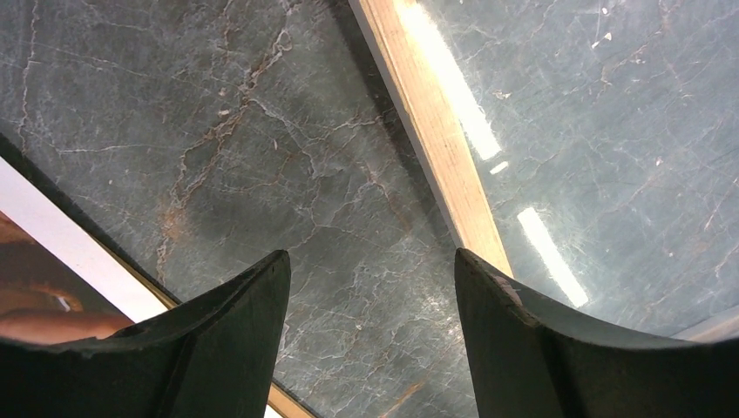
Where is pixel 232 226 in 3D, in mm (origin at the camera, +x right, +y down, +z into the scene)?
(-61, 7, 161)

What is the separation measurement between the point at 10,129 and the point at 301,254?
113 millimetres

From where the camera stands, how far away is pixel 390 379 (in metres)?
0.223

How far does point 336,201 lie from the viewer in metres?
0.165

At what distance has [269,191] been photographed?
0.515 feet

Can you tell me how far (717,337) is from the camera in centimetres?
25.4

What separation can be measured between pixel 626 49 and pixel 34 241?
0.250 metres

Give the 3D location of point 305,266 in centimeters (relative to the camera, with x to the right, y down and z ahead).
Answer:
(-3.3, 2.7, 17.7)

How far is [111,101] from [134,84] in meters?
0.010

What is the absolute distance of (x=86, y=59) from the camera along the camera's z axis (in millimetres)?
124

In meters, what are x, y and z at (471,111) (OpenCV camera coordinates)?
(0.040, -0.041, 0.158)

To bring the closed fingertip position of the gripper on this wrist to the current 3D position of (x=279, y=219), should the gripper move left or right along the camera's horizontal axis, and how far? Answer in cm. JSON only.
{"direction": "left", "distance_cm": 4.0}

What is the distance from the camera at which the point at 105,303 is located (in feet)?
0.525

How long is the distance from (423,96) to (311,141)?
4.8 centimetres

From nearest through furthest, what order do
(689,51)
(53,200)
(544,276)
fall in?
(53,200)
(689,51)
(544,276)

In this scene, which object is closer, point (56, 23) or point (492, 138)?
point (56, 23)

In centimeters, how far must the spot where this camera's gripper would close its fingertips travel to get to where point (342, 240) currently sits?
2.9

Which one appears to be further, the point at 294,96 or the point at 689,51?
the point at 689,51

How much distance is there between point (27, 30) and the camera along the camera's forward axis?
0.387ft

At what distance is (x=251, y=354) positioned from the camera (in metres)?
0.101

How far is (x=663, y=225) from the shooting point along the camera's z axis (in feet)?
0.684

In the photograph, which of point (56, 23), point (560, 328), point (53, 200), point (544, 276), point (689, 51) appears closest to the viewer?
point (560, 328)

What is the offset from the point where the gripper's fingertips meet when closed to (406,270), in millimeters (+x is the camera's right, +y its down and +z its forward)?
(18, 12, 40)

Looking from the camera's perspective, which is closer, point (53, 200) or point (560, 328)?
point (560, 328)

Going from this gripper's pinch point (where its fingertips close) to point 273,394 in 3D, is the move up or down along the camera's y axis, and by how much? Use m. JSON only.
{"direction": "down", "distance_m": 0.082}

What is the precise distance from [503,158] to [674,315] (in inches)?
7.31

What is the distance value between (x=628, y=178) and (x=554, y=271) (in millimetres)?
61
